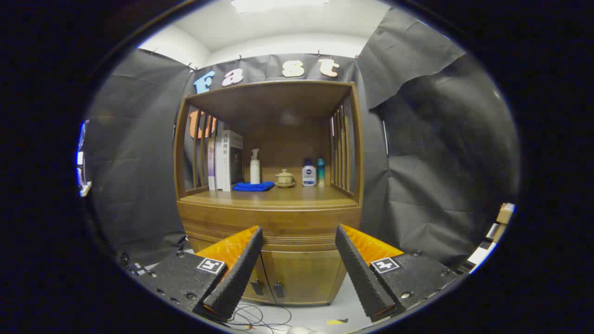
Operator: What's the range from the camera to the wooden cabinet at x=301, y=273, in cm? Answer in JSON.
Robot: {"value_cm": 32.9}
Operator: closest to cam between the closed drawer at x=271, y=225 and the point at x=287, y=182? Answer in JSON.
Robot: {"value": "closed drawer at x=271, y=225"}
Operator: I need to know which of the point at x=298, y=192 and the point at x=276, y=86 is farther from the camera. Answer in JSON.
Robot: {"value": "point at x=298, y=192"}
Operator: What's the straight distance from the closed drawer at x=271, y=225 over to the wooden cabinet at x=301, y=273, in cm? Answer in JSON.
Robot: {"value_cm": 20.8}
